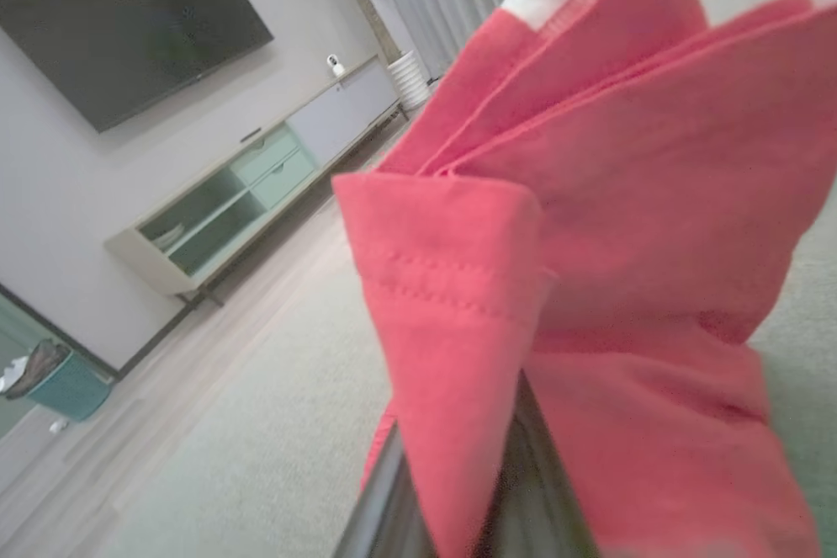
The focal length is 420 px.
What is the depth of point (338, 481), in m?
0.262
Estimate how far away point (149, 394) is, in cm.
159.6
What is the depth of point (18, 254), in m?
1.618
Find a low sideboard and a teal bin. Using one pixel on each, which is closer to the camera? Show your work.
Low sideboard: pixel (256, 195), depth ≈ 213.3 cm
Teal bin: pixel (66, 381), depth ≈ 168.0 cm
Comparison: 168.0 < 213.3
Answer: teal bin
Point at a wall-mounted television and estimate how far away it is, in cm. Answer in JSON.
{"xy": [111, 27], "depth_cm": 188.8}
